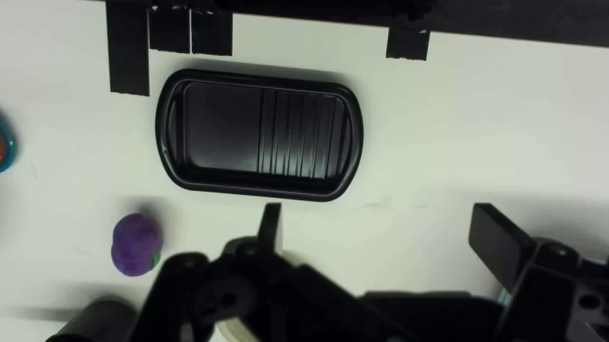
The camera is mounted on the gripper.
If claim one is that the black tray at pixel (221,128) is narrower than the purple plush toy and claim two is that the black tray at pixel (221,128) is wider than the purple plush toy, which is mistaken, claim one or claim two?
Claim one
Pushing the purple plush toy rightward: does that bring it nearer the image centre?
Yes
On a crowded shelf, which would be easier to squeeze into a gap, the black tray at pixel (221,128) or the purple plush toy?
The purple plush toy
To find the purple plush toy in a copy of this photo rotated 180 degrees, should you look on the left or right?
Right
